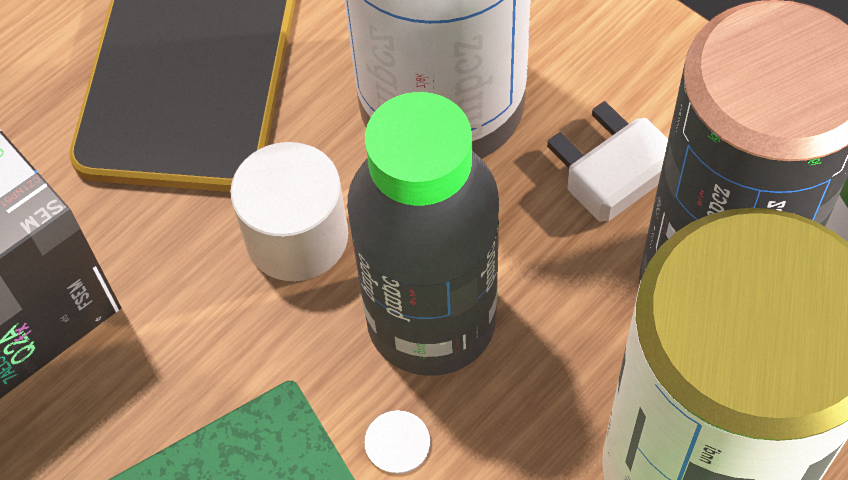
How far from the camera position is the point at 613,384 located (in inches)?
18.82

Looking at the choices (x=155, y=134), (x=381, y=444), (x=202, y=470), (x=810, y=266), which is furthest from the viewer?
(x=155, y=134)

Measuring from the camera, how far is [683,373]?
348 millimetres

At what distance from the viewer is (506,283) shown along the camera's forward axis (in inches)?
19.61

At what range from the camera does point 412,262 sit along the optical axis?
0.410 m

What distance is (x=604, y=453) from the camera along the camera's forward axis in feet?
1.483

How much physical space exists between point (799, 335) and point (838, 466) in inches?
5.04

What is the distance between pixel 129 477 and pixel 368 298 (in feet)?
0.307

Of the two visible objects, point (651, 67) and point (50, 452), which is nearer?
point (50, 452)

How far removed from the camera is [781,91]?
1.223 ft

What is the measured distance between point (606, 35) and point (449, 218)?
0.177 m

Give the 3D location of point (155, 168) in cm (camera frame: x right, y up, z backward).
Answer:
(-10.0, 2.7, -51.7)

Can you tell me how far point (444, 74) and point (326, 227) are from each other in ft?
0.218

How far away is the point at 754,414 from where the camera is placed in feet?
1.121

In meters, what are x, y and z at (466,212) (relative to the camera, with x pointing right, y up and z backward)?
(0.012, 0.008, -0.405)

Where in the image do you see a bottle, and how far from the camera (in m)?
(425, 236), 0.404 m

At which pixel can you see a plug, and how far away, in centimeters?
(613, 163), 50.3 centimeters

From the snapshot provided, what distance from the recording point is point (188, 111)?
1.735 feet

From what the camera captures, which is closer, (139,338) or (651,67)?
(139,338)
